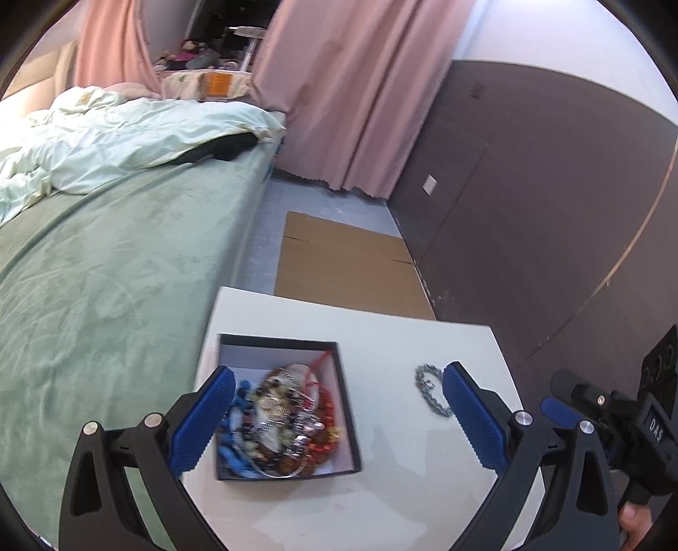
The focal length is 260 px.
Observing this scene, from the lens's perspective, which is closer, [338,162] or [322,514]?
[322,514]

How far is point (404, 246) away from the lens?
1465 millimetres

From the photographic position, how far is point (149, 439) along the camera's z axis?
2.02 inches

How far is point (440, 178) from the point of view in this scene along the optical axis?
1.210 meters

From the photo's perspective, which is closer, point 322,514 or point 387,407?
point 322,514

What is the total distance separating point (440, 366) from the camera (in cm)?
33.0

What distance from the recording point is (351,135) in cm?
133.2

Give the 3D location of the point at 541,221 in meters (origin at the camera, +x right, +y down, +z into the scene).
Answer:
(0.649, -0.221, 0.627)

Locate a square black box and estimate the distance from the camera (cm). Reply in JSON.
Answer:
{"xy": [284, 407], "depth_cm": 20.6}

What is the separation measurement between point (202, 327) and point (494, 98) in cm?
137.1

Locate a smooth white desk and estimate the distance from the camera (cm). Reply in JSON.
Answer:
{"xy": [424, 488], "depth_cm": 20.5}

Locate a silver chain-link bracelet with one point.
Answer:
(432, 392)

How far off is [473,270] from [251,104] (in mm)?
1425

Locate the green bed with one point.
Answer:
(106, 276)

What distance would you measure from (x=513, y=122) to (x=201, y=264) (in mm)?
1163

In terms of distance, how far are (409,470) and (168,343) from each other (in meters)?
0.289

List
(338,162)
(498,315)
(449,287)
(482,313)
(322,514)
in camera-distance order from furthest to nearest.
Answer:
(338,162)
(449,287)
(482,313)
(498,315)
(322,514)

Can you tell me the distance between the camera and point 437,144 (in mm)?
1233

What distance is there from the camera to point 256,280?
0.945 meters

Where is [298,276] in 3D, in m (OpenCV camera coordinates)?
(-0.162, -0.055, 1.029)

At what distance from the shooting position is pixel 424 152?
53.95 inches
